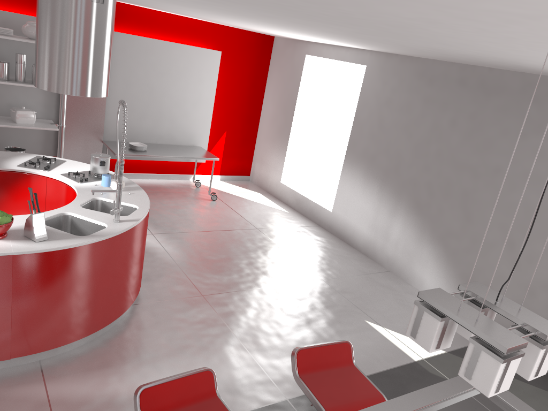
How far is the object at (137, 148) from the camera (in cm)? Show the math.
Endpoints: (129, 148), (147, 148)
Actual span ≈ 25.8 cm
Span in the image = 147 - 129 = 18 px
Focal length ≈ 470 px
Distance from the camera = focal length × actual span / span in the image = 470 × 25.8 / 18 = 673.7 cm
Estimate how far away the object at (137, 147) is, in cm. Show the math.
Endpoints: (129, 147), (147, 148)
Actual span ≈ 25.6 cm
Span in the image = √((147 - 129)² + (148 - 147)²) = 18 px
Distance from the camera = focal length × actual span / span in the image = 470 × 25.6 / 18 = 668.4 cm
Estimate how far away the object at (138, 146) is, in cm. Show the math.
Endpoints: (129, 144), (147, 146)
Actual span ≈ 26.0 cm
Span in the image = √((147 - 129)² + (146 - 144)²) = 18 px
Distance from the camera = focal length × actual span / span in the image = 470 × 26.0 / 18 = 678.9 cm
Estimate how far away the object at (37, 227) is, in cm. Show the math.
Endpoints: (37, 213), (37, 242)
Actual span ≈ 19.3 cm
Span in the image = 242 - 213 = 29 px
Distance from the camera = focal length × actual span / span in the image = 470 × 19.3 / 29 = 312.8 cm
